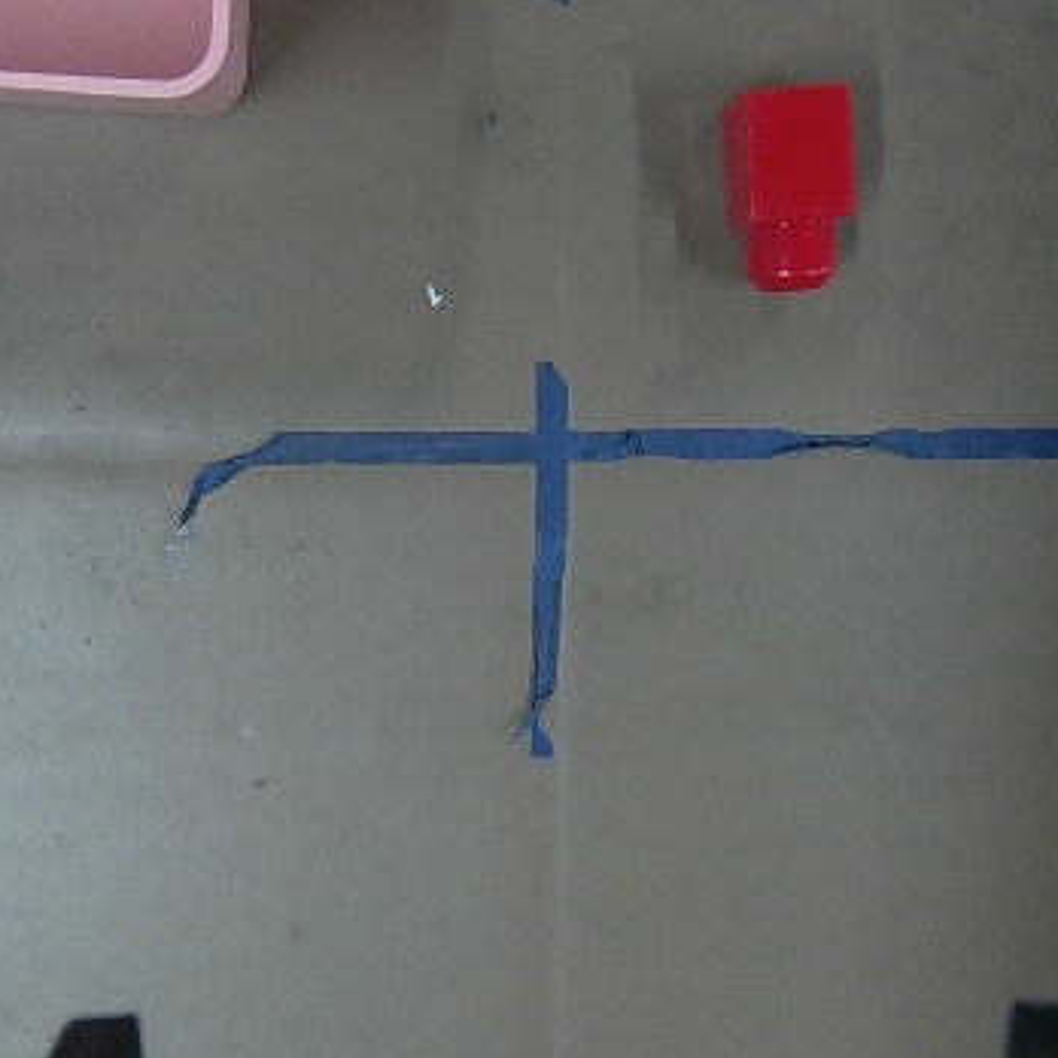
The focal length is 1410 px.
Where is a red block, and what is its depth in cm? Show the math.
Position in the image: (791, 186)
Edge pixels: (787, 87), (797, 290)
Size in the image = √((797 - 787)² + (290 - 87)²) = 203 px
True size ≈ 5.9 cm
Distance = focal length · true size / size in the image = 1410 · 5.9 / 203 = 41.0 cm
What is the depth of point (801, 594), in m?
0.458
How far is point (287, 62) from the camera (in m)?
0.427
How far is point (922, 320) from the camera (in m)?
0.446
